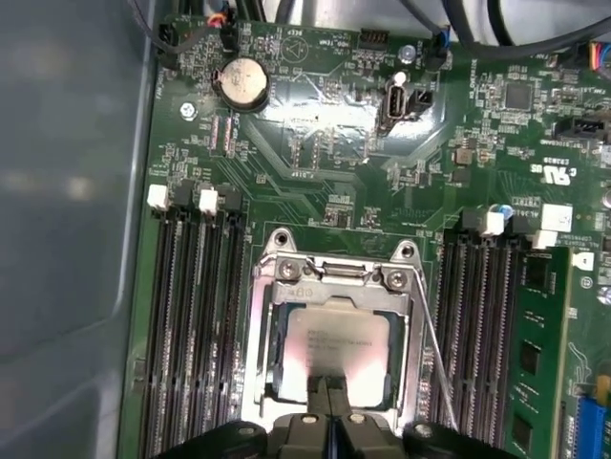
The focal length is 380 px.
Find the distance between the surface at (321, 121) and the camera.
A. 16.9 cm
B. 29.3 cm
A
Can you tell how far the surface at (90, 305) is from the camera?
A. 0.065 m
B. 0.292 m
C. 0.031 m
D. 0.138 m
D
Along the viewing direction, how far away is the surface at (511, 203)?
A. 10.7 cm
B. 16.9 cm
B
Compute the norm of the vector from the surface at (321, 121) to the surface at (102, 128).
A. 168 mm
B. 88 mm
B
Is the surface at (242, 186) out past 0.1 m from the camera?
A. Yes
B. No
A
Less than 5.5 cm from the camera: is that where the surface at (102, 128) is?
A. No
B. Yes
A
